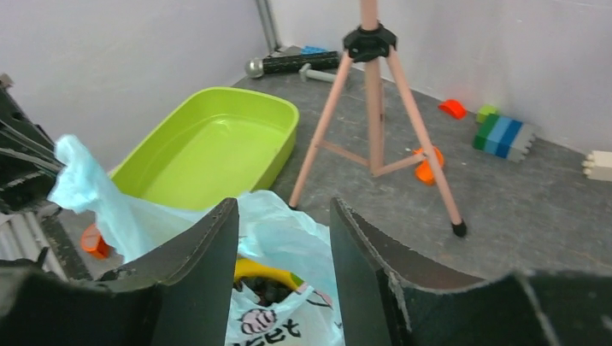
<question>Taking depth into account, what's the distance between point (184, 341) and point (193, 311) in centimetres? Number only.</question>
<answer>0.7</answer>
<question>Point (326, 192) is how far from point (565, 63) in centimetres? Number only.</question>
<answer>41.1</answer>
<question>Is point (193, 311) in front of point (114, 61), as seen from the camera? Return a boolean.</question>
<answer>true</answer>
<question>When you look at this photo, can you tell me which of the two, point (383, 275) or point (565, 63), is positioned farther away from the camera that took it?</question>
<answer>point (565, 63)</answer>
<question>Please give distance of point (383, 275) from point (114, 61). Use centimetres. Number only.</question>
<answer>83.6</answer>
